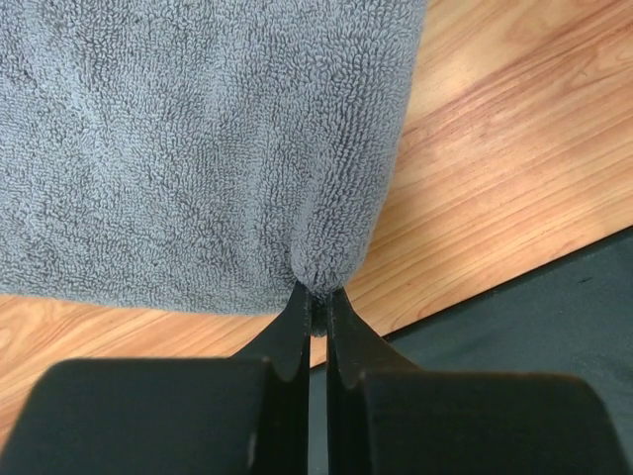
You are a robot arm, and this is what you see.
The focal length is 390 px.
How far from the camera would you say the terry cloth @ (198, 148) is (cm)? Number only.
13.0
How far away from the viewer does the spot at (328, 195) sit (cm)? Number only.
12.1
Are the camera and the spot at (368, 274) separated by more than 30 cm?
No.
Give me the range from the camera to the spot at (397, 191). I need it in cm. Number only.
13.9
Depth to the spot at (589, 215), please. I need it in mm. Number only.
132
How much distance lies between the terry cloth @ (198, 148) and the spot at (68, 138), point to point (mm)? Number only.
45
